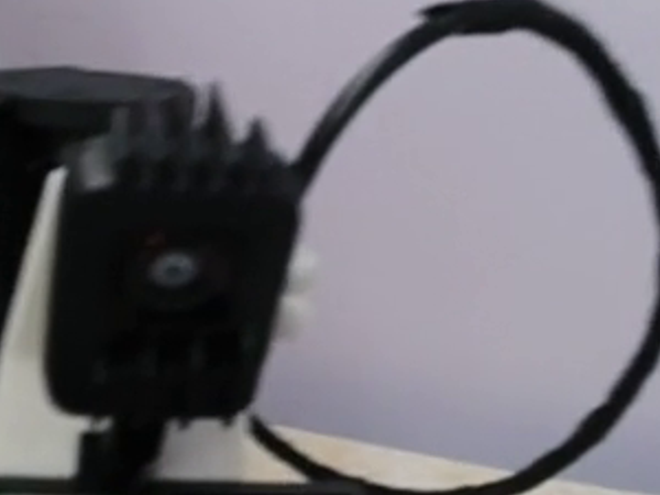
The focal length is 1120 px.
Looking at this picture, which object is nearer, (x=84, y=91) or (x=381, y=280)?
(x=84, y=91)

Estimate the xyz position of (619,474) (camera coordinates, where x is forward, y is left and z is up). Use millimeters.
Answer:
(849, -223, -173)

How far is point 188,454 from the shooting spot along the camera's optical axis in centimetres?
21.4

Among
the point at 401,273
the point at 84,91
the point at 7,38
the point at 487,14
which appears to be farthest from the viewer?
the point at 401,273

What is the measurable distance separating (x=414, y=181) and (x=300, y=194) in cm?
55.1

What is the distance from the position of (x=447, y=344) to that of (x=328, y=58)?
0.738 ft

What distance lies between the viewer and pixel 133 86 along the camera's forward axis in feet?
0.865

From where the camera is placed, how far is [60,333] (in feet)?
0.538

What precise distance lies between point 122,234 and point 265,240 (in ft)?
0.066

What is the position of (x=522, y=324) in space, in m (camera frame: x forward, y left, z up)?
(0.767, -0.132, -0.053)

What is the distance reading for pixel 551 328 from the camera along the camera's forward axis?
0.772 metres

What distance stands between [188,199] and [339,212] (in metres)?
0.561

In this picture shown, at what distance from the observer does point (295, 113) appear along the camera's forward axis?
673 millimetres

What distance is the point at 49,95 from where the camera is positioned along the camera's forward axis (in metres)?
0.246

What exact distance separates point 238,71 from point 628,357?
35.0 cm

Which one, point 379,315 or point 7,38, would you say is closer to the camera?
point 7,38

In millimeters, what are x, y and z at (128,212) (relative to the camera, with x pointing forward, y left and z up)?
(150, 27, 5)

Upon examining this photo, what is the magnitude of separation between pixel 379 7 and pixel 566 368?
301 millimetres

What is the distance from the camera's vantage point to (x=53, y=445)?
0.666 feet

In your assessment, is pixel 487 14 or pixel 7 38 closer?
pixel 487 14

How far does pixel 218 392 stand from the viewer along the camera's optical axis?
0.565 feet

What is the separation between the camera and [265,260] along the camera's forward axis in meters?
0.160

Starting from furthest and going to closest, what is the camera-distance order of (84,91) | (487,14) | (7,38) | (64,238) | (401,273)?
1. (401,273)
2. (7,38)
3. (84,91)
4. (487,14)
5. (64,238)
